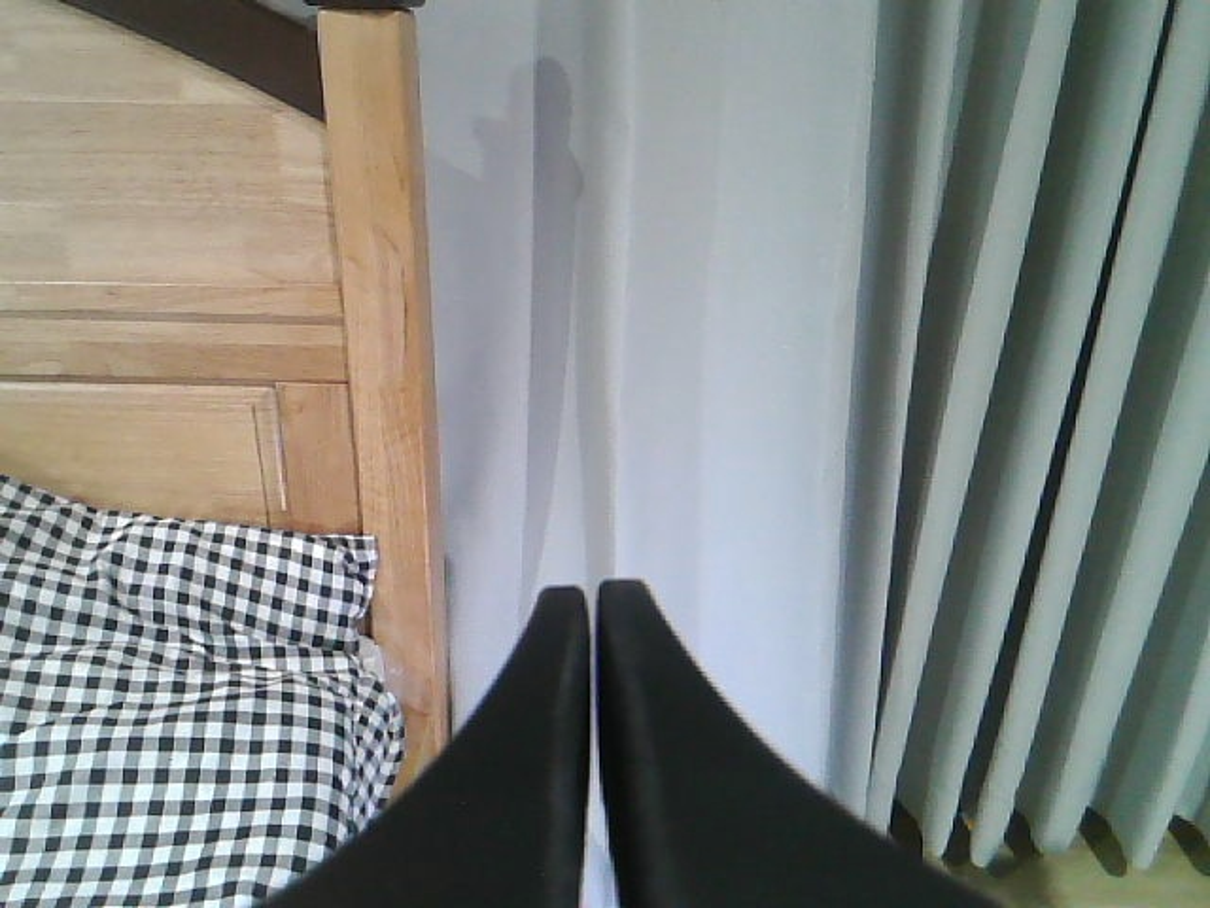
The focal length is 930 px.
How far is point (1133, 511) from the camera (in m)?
1.062
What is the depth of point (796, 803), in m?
0.071
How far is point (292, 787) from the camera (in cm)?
65.6
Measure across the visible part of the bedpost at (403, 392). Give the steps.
True size ~ 7.1 cm
Edges: (353, 396), (434, 391)
Size in pixels = sqrt((434 - 353)**2 + (396 - 391)**2) = 81 px
